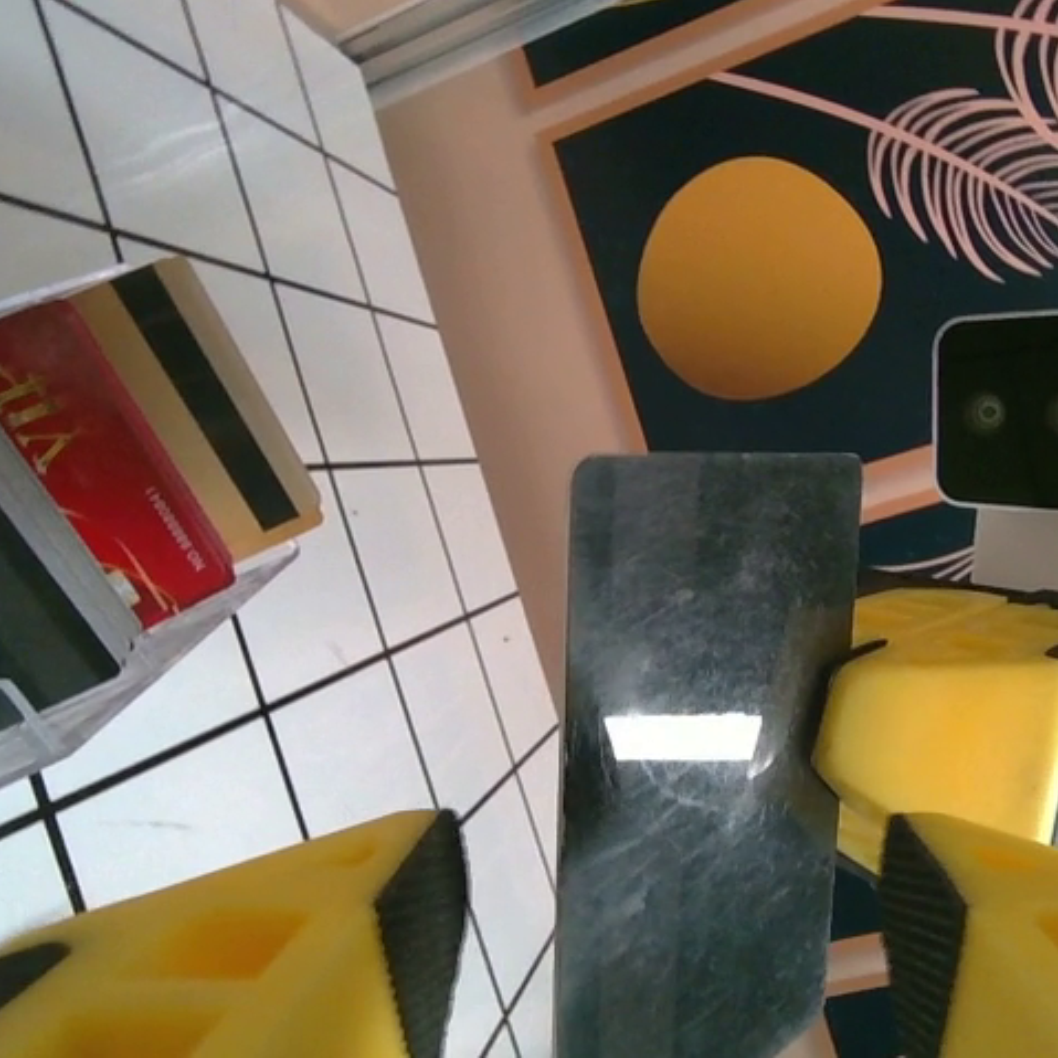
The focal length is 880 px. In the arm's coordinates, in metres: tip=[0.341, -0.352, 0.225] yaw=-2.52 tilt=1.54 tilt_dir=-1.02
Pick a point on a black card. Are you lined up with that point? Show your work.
Black card: at (710, 705)
Going straight down, the gripper lands: left of the picture
Gap right in the picture ≈ 0.002 m
Gap up in the picture ≈ 0.024 m
Picture right, in the arm's axes = (cos(yaw), sin(yaw)) = (cos(-2.52), sin(-2.52)) = (-0.813, -0.582)
Picture up, in the arm's axes = (-sin(yaw), cos(yaw)) = (0.582, -0.813)
Move = gap right · picture right + gap up · picture up = 0.002 · (-0.813, -0.582) + 0.024 · (0.582, -0.813) = (0.012, -0.021) m
New position = tip + move = (0.341, -0.352) + (0.012, -0.021) = (0.353, -0.373) m
Length of the move = √(0.012² + (-0.021)²) = 0.024 m
Lined up (within 0.02 m)? 0.024 ≥ 0.02, so no
